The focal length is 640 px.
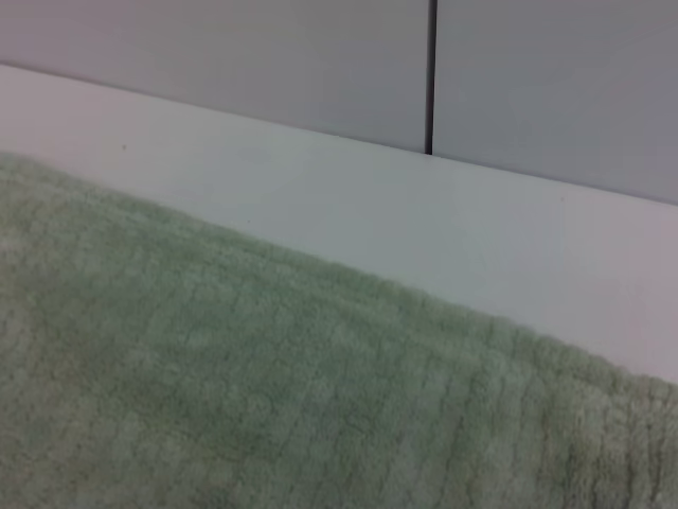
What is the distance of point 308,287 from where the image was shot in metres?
0.235

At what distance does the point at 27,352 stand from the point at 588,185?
0.728 ft

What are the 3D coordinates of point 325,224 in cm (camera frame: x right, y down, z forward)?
(-0.8, -1.3, 25.9)

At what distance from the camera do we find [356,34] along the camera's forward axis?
0.256 m

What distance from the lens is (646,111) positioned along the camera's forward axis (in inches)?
9.11

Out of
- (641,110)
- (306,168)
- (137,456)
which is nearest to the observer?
(137,456)

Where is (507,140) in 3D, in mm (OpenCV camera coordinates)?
(66, -47, 263)

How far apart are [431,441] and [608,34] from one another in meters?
0.147

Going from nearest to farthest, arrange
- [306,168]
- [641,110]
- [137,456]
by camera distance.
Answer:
[137,456] → [641,110] → [306,168]

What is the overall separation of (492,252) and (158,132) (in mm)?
167

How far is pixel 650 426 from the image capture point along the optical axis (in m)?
0.192

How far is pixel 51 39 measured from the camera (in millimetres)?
328

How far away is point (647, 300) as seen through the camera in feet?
0.735

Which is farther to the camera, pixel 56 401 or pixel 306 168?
pixel 306 168

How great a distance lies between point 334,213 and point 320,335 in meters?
0.061

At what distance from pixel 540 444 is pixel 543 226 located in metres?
0.091

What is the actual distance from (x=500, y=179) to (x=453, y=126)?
0.097ft

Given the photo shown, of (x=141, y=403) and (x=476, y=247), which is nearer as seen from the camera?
(x=141, y=403)

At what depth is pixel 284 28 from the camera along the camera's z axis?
26.8cm

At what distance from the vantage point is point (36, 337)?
229 mm

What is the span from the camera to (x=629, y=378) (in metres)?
0.203

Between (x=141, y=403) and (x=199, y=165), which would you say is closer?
(x=141, y=403)

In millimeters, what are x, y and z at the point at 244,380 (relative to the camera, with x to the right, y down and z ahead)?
(-34, 41, 213)
